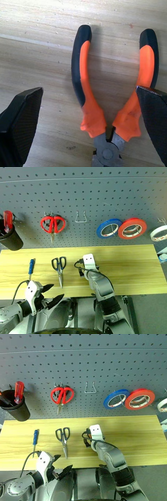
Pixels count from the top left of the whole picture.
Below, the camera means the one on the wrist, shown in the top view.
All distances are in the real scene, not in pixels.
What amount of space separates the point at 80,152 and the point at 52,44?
0.10 metres

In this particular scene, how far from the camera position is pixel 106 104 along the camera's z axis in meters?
0.12

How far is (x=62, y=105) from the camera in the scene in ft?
0.41

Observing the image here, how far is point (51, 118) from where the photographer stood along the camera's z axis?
0.12 meters

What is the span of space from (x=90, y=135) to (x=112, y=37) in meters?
0.09

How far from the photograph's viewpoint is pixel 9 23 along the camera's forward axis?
13.3 centimetres

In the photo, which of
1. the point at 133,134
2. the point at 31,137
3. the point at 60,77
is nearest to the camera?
the point at 31,137

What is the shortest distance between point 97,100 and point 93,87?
12mm

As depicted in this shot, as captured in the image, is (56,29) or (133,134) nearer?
(133,134)

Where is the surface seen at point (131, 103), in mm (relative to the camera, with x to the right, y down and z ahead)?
(37, 15, 108)

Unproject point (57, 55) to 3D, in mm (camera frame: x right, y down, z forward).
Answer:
(-25, -27, 129)

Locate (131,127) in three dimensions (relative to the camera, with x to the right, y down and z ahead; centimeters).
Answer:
(3.6, 3.3, 10.4)

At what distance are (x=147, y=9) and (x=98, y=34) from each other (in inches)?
2.03

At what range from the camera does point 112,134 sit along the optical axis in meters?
0.10

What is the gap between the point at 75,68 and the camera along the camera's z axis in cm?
10.9

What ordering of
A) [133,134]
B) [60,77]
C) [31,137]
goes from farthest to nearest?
[60,77] → [133,134] → [31,137]

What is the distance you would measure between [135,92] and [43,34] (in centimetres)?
9.9

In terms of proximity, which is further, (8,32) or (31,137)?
(8,32)

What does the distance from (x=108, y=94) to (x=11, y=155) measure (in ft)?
0.28

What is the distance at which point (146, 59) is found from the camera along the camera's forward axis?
11.2 cm

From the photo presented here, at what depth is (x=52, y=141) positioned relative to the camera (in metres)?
0.12

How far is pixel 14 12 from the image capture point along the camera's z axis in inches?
5.28
